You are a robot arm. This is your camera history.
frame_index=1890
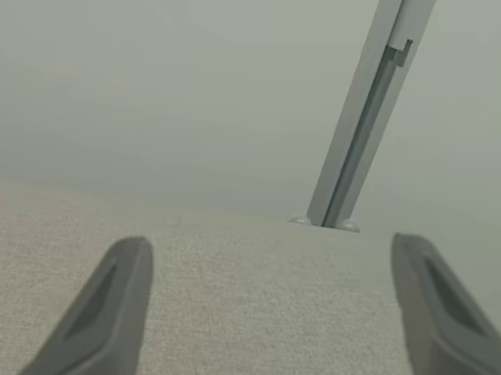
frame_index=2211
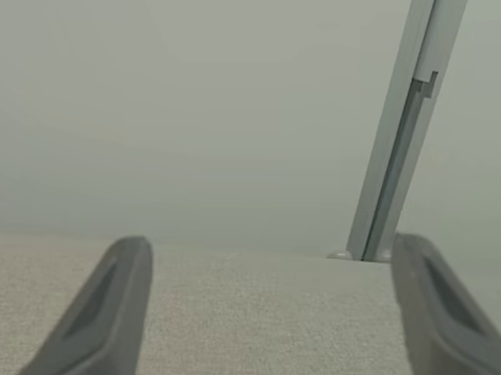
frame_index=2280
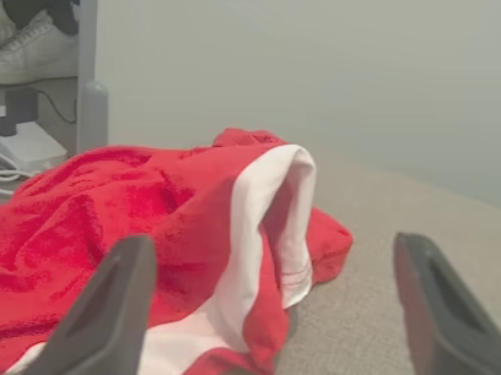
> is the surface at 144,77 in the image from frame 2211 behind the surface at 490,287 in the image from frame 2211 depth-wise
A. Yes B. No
A. Yes
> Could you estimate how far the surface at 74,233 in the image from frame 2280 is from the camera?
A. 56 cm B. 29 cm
B. 29 cm
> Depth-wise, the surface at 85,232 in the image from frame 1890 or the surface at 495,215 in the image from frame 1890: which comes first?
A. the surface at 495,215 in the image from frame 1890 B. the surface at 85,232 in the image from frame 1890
B. the surface at 85,232 in the image from frame 1890
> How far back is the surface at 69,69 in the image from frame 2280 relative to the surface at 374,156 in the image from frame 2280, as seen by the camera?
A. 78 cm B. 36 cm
A. 78 cm
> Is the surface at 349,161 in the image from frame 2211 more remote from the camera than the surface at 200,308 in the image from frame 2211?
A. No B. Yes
B. Yes
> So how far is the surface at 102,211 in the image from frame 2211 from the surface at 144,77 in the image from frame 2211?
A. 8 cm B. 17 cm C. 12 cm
B. 17 cm
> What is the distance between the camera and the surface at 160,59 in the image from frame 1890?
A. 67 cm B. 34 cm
A. 67 cm
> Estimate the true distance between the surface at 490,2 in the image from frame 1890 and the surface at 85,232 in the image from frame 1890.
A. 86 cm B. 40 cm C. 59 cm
C. 59 cm
